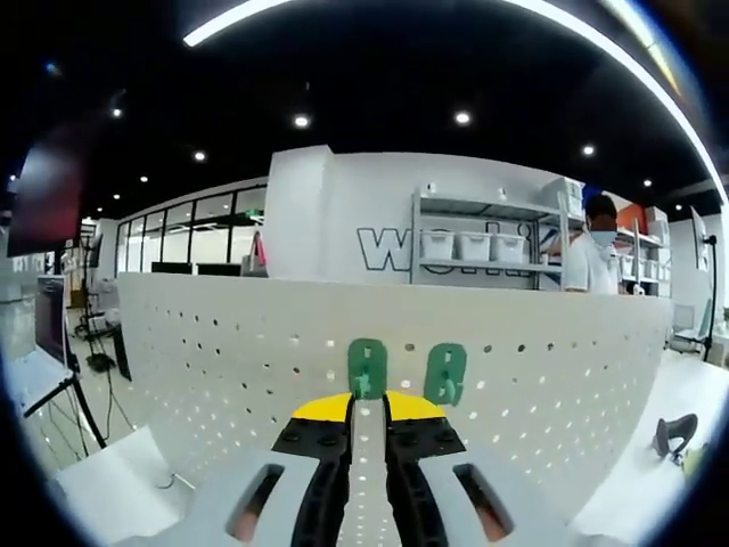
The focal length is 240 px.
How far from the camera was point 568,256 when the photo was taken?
1.655 m

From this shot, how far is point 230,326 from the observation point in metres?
0.165

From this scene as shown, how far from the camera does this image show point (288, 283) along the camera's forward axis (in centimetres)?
15.5

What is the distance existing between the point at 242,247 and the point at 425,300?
3.744 m

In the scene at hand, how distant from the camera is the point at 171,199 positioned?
360.3cm

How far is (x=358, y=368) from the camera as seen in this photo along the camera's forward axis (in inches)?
5.90

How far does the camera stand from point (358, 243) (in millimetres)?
2600

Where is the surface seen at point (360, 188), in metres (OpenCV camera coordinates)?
(-0.084, -1.059, 2.592)

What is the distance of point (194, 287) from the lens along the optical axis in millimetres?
171

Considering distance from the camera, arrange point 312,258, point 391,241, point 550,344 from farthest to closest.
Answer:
point 391,241 > point 312,258 > point 550,344

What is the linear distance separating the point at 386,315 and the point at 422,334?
0.025 metres

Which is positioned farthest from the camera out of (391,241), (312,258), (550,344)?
(391,241)

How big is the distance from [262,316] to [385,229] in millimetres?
2484

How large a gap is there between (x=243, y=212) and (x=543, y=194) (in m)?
4.214

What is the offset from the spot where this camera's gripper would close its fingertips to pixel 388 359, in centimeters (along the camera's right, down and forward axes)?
(0.2, -0.6, 1.9)

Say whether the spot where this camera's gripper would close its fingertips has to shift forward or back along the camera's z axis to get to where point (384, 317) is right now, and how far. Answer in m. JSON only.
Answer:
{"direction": "forward", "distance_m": 0.018}

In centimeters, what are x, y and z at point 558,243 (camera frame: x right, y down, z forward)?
(212.9, -43.2, 204.4)

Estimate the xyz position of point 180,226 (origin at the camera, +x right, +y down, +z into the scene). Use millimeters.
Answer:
(-3669, -1093, 3575)

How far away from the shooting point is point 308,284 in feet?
0.501

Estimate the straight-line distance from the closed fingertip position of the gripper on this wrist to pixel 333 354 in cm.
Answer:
4.3

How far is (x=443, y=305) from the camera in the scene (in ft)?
0.460

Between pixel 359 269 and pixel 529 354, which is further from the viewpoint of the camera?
pixel 359 269

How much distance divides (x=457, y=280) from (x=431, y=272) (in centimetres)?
29.7

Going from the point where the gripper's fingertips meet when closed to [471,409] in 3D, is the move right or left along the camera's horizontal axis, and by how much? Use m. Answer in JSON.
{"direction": "right", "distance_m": 0.060}

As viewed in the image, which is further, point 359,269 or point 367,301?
point 359,269

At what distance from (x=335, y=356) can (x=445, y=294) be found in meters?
0.081

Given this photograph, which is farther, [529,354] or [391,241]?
[391,241]
